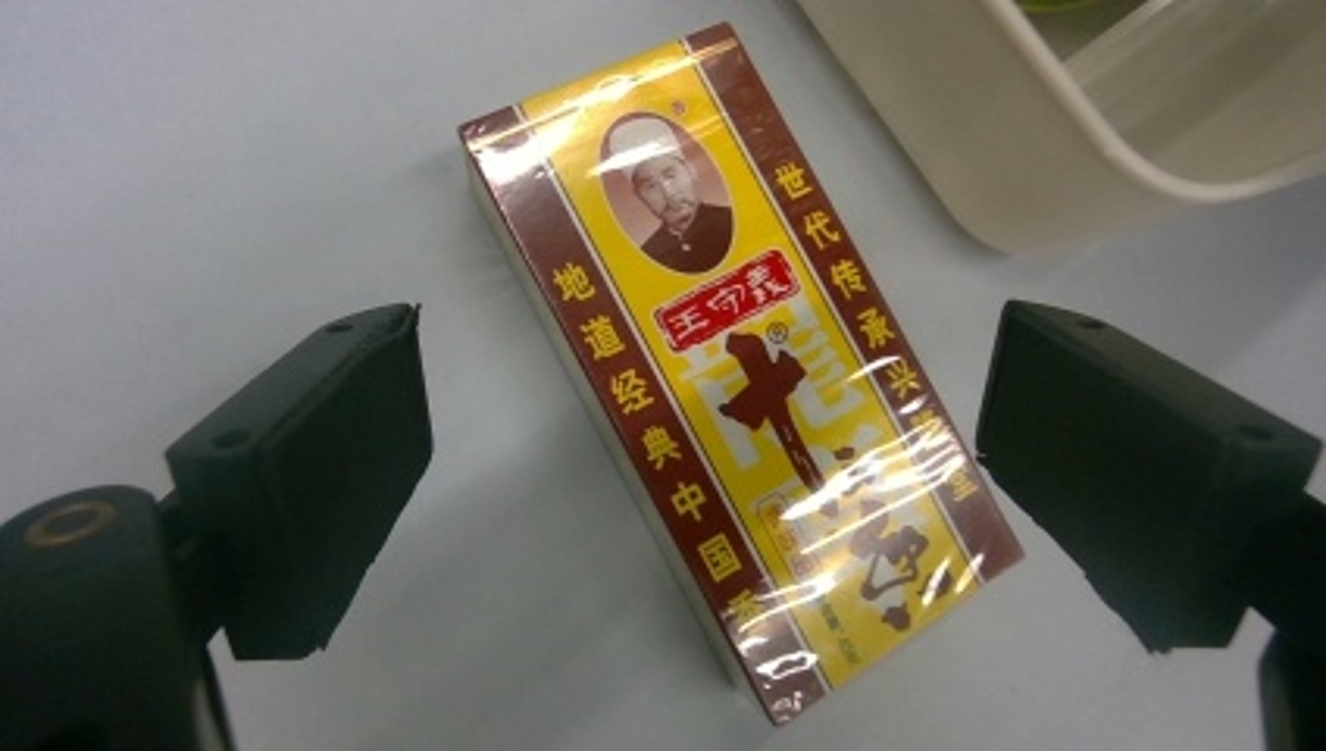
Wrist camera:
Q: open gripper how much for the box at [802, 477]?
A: 60 mm
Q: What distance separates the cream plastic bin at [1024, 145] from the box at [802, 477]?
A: 75 mm
